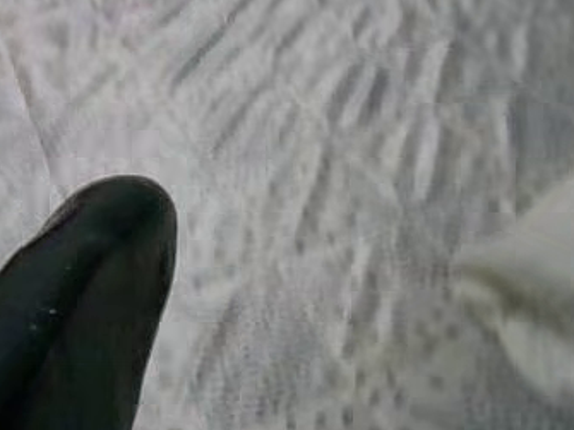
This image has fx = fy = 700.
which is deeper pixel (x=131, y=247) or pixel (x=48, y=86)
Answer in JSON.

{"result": "pixel (x=48, y=86)"}

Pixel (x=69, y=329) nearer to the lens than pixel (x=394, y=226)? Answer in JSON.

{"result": true}

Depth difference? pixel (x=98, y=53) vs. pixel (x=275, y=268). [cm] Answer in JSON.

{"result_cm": 18.5}

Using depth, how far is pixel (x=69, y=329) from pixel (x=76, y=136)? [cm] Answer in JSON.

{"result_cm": 48.6}

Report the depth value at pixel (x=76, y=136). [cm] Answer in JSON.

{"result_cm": 53.1}

